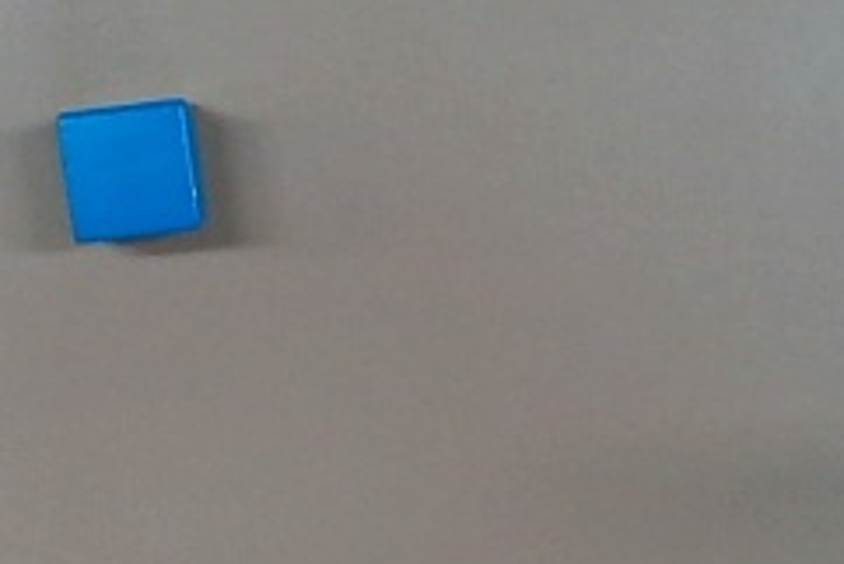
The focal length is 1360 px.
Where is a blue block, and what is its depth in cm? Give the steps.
Location: (127, 155)
Edge pixels: (63, 180), (199, 163)
Apparent size = √((199 − 63)² + (180 − 163)²) = 137 px
Physical size ≈ 5.2 cm
Distance = focal length × physical size / apparent size = 1360 × 5.2 / 137 = 51.6 cm
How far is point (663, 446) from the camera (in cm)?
59.3
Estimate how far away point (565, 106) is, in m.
0.558
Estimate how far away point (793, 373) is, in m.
0.585
